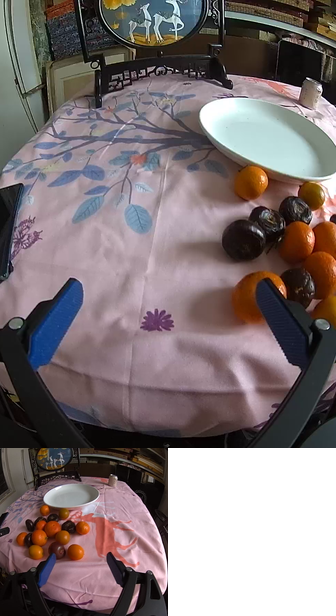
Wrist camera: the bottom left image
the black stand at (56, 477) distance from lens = 53.5cm
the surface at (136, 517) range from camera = 26.9cm
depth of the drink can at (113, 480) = 44.9cm
